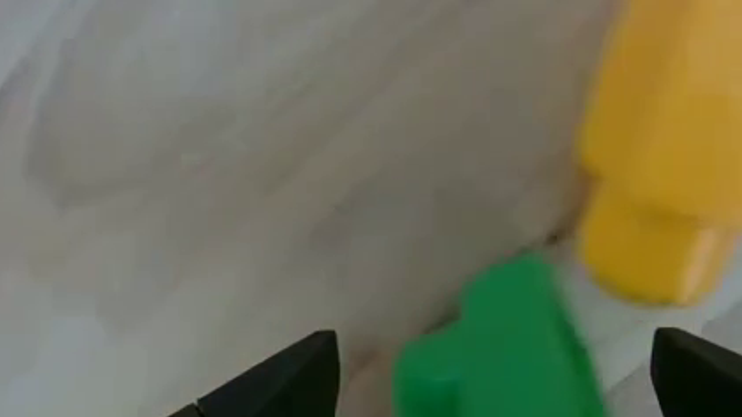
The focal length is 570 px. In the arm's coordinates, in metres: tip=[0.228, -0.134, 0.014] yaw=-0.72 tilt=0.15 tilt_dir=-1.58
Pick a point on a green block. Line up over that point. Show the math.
Green block: at (506, 410)
Going straight down, the gripper lands at: (482, 319)
Offset right in the image ≈ 0.001 m
Offset up in the image ≈ -0.007 m
Image right, in the arm's axes = (cos(yaw), sin(yaw)) = (cos(-0.72), sin(-0.72)) = (0.752, -0.659)
Image up, in the arm's axes = (-sin(yaw), cos(yaw)) = (0.659, 0.752)
Move = offset right × image right + offset up × image up = 0.001 × (0.752, -0.659) + (-0.007) × (0.659, 0.752) = (-0.004, -0.006) m
Goal = tip + move = (0.228, -0.134) + (-0.004, -0.006) = (0.224, -0.140) m
Length of the move = √((-0.004)² + (-0.006)²) = 0.007 m
Lined up before the move (within 0.02 m)? 0.007 < 0.02, so yes
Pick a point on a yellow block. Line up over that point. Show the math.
Yellow block: at (735, 85)
Going straight down, the gripper lands at: (482, 319)
Offset right in the image ≈ 0.042 m
Offset up in the image ≈ 0.048 m
Image right, in the arm's axes = (cos(yaw), sin(yaw)) = (cos(-0.72), sin(-0.72)) = (0.752, -0.659)
Image up, in the arm's axes = (-sin(yaw), cos(yaw)) = (0.659, 0.752)
Move = offset right × image right + offset up × image up = 0.042 × (0.752, -0.659) + 0.048 × (0.659, 0.752) = (0.063, 0.008) m
Goal = tip + move = (0.228, -0.134) + (0.063, 0.008) = (0.291, -0.126) m
Length of the move = √(0.063² + 0.008²) = 0.064 m
Lined up before the move (within 0.02 m)? 0.064 ≥ 0.02, so no
